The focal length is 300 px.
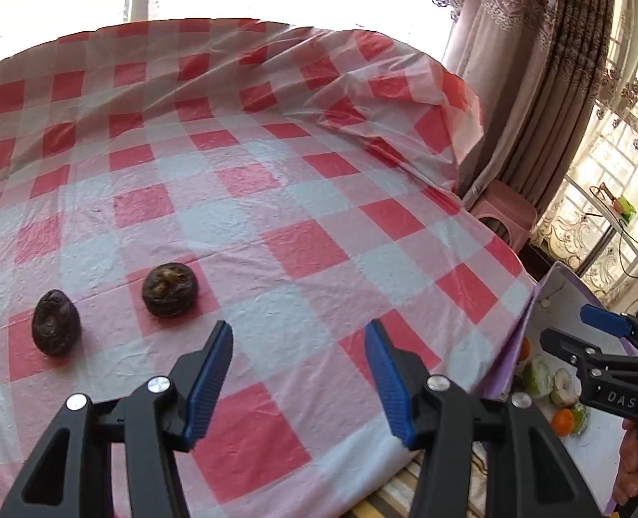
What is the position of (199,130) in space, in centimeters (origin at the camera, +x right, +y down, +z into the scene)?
(-16.4, -17.9, 36.2)

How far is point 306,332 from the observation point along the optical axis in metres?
0.19

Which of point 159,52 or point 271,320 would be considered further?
point 159,52

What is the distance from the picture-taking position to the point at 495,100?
0.79 meters

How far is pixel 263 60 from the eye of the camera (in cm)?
42.4

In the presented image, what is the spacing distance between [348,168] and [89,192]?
30.3 centimetres

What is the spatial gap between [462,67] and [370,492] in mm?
1131

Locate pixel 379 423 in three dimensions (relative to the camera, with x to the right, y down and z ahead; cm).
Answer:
(3.7, 9.7, 15.3)

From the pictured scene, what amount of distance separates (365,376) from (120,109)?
0.47 metres

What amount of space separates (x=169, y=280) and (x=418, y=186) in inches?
12.48

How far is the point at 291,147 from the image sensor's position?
14.49 inches

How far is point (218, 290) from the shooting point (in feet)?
0.64

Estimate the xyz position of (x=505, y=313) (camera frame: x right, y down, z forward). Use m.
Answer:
(0.178, 0.052, 0.238)

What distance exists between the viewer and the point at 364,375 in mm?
175

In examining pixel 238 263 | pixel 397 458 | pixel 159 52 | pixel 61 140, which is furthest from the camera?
pixel 159 52

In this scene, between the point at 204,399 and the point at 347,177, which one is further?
the point at 347,177

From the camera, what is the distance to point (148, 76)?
347 millimetres

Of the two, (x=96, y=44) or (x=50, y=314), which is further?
(x=96, y=44)

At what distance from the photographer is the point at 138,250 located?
200mm

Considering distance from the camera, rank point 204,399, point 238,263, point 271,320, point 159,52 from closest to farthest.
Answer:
point 204,399 < point 271,320 < point 238,263 < point 159,52

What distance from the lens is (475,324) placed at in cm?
22.2

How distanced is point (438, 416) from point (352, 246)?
7.74 inches

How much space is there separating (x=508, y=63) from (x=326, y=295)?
105.3 cm
